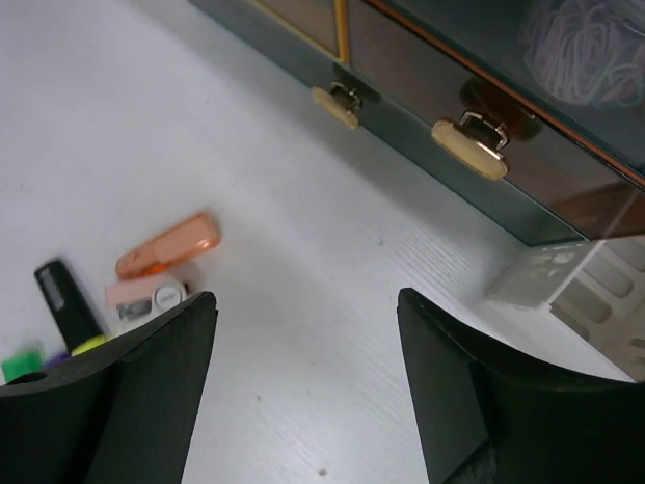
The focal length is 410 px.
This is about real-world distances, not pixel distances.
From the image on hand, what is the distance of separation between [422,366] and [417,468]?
22.5 cm

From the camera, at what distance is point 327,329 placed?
0.30 meters

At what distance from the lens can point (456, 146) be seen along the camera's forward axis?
18.7 cm

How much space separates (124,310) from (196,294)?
0.19 meters

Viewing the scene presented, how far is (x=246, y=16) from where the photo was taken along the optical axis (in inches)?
10.54

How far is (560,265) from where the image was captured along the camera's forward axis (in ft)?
0.74

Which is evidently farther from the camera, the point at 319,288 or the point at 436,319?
the point at 319,288

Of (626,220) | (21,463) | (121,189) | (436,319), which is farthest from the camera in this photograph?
(121,189)

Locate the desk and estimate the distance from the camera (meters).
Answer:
[297,231], 0.311 meters

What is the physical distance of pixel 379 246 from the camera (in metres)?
0.30

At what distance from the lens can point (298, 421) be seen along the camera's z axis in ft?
0.99

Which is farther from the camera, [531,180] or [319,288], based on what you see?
[319,288]

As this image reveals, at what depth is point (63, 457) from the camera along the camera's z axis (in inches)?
2.43

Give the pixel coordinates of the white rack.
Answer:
[567,283]

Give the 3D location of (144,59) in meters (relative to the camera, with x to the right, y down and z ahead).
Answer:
(-0.144, -0.148, 0.330)

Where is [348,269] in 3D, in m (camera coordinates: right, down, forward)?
(0.019, 0.021, 0.306)

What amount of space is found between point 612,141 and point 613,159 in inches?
0.40

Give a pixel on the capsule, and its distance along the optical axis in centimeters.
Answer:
(168, 247), 30.6 centimeters

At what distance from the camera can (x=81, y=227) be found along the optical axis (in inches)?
12.79

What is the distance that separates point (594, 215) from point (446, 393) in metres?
0.14
